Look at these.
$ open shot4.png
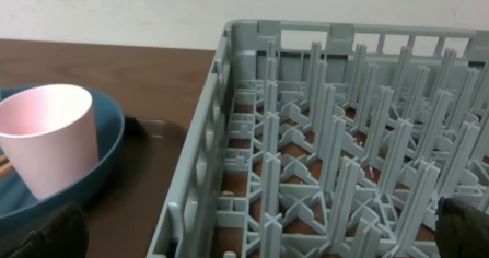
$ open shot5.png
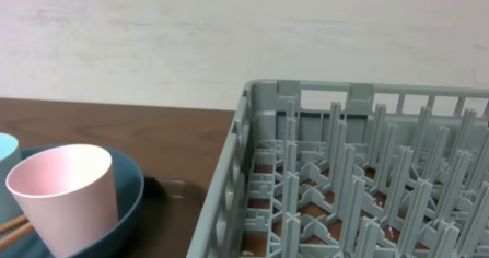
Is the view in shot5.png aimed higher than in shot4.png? Yes.
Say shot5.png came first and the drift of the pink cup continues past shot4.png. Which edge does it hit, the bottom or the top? The top.
